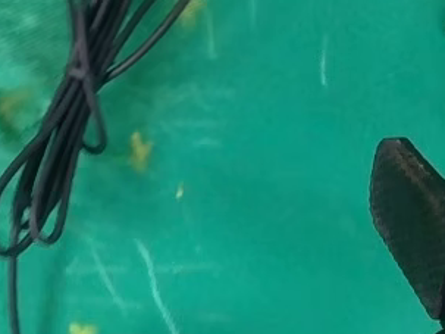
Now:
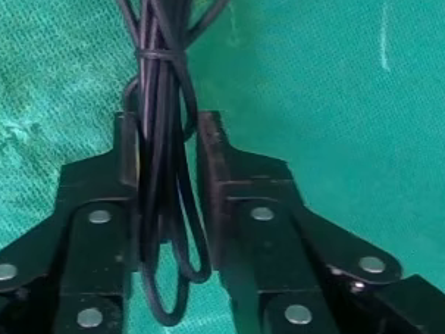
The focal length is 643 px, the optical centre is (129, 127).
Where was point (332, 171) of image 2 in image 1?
[281, 159]
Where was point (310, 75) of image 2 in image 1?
[267, 86]
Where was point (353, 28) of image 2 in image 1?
[300, 53]
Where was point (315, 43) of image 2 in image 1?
[271, 62]
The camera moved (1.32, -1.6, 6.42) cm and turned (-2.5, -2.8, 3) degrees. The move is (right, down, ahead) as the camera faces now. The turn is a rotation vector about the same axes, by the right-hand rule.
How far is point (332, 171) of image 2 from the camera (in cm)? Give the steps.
In image 1: (281, 159)
Lens distortion: small
Without the rotation = (281, 159) rotated by (2.5, 2.8, -3) degrees = (315, 122)
Shift in y = 122 − 171 = -49 px
Pixels from centre = 122 − 127 = -5 px
Depth = (focal length × move down − pixels from centre × move ahead) / shift = (643 × (-1.6) − (-5) × 6.42) / (-49) = (-1028.8 − (-32.1)) / (-49) = -996.7 / (-49) = 20.3 cm
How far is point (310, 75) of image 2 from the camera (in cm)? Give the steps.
In image 1: (267, 86)
Lens distortion: small
Without the rotation = (267, 86) rotated by (2.5, 2.8, -3) degrees = (298, 49)
Shift in y = 49 − 75 = -26 px
Pixels from centre = 49 − 127 = -78 px
Depth = (focal length × move down − pixels from centre × move ahead) / shift = (643 × (-1.6) − (-78) × 6.42) / (-26) = (-1028.8 − (-500.76)) / (-26) = -528.04 / (-26) = 20.3 cm
